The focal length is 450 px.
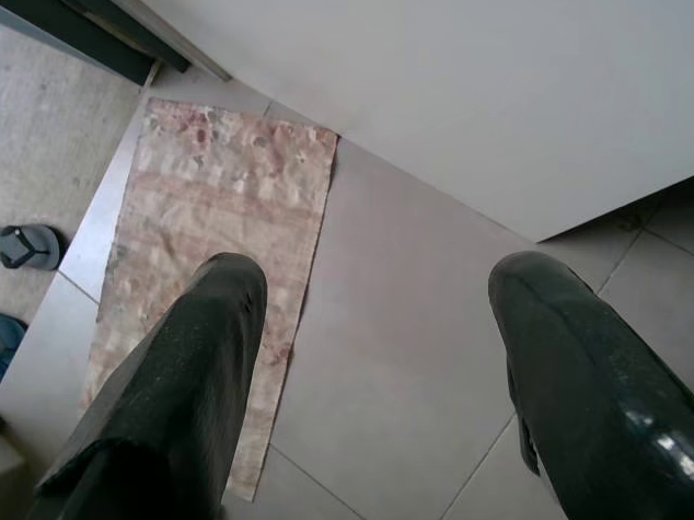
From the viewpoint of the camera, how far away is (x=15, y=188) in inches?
38.86

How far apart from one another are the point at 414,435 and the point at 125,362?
67.7 cm

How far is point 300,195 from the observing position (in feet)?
2.394

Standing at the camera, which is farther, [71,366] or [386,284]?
[71,366]

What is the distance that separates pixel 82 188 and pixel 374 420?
29.91 inches

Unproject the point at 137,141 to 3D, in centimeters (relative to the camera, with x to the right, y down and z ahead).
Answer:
(-39.1, -22.1, 82.8)

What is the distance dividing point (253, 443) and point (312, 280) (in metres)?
0.298

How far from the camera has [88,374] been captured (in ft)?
2.774

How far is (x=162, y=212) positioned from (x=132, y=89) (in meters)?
0.293

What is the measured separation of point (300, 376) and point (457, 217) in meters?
0.356

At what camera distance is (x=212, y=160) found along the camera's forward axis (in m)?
0.777

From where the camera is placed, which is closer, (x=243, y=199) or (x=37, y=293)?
(x=243, y=199)

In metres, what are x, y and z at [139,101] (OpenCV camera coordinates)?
(-0.390, -0.299, 0.832)

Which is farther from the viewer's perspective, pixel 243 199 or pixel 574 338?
pixel 243 199

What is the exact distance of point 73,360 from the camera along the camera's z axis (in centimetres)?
85.8

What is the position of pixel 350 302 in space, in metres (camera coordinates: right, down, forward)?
(0.006, 0.067, 0.705)

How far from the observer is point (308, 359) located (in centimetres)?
72.5

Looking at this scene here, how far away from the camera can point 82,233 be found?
0.862 m

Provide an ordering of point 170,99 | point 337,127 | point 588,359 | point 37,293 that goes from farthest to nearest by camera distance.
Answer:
point 37,293
point 170,99
point 337,127
point 588,359

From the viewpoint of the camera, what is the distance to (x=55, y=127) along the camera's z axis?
0.953 metres

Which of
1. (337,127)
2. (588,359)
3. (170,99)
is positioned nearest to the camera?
(588,359)

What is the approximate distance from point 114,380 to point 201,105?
81.5 centimetres

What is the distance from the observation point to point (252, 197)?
754mm
